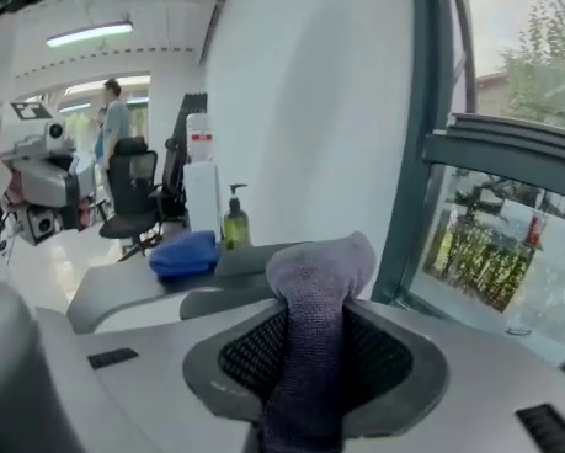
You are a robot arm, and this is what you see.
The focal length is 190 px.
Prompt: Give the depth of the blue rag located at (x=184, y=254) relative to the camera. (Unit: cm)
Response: Approximately 42 centimeters

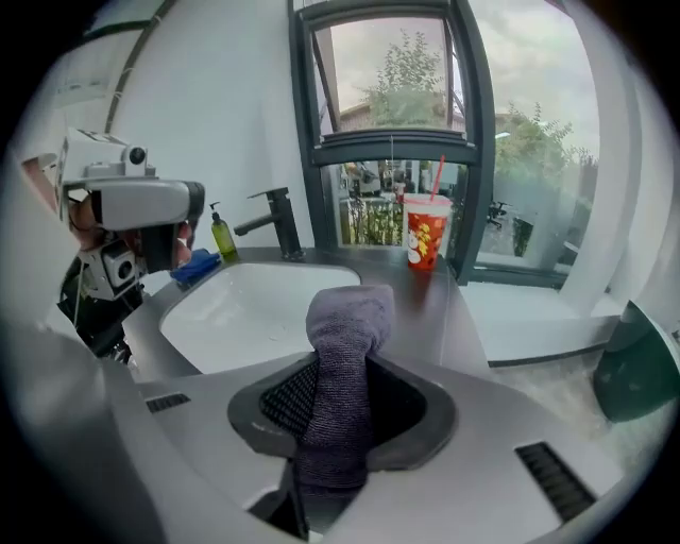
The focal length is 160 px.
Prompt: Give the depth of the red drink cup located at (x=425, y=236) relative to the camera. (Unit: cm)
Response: Approximately 27 centimeters

